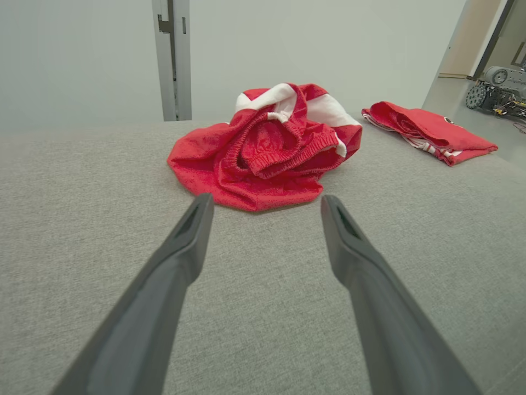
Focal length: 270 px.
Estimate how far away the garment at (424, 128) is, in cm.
46.0
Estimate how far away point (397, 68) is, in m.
0.946
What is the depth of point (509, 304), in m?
0.229
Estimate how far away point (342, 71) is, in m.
0.866
